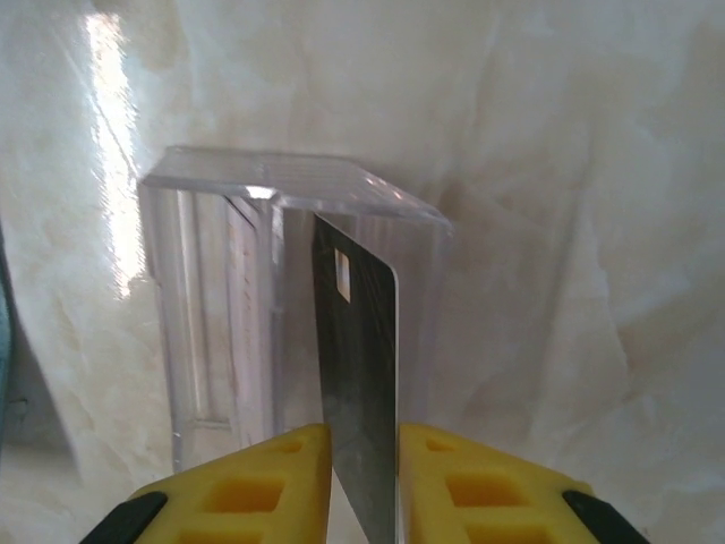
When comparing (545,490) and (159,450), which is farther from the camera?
(159,450)

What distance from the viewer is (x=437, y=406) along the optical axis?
0.167 m

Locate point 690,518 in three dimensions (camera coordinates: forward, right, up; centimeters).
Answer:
(17.8, 13.2, -9.7)

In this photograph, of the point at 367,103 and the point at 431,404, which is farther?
the point at 431,404

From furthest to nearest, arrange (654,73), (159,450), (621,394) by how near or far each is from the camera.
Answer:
(159,450) → (621,394) → (654,73)

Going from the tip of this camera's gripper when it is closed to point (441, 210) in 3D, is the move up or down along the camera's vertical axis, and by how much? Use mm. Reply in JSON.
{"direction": "up", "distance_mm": 56}

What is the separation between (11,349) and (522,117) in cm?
20.1

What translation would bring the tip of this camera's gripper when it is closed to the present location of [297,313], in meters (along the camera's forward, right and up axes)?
(0.063, -0.023, 0.023)

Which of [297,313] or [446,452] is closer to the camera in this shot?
[446,452]

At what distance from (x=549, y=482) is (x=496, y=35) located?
0.373 ft

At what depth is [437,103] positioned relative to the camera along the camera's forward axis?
0.427 ft

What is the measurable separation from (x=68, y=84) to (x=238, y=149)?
55 mm

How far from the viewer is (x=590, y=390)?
16.0cm

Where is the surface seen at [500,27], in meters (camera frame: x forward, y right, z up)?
(0.122, 0.038, 0.069)

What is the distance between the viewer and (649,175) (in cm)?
13.3

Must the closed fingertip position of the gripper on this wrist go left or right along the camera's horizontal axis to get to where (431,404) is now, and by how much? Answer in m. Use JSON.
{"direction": "right", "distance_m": 0.025}

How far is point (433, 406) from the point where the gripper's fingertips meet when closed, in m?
0.079

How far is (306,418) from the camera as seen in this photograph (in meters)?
0.172

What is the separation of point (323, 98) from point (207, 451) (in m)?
0.144

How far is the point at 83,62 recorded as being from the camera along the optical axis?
0.132m

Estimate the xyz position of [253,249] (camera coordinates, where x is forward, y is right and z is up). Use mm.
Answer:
(149, -37, 9)

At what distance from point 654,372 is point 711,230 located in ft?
0.170

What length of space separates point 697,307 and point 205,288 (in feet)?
0.547

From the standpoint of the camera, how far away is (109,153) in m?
0.141

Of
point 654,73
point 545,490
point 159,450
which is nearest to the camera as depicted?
point 545,490

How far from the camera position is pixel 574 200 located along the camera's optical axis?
0.450ft

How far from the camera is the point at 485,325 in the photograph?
0.506 feet
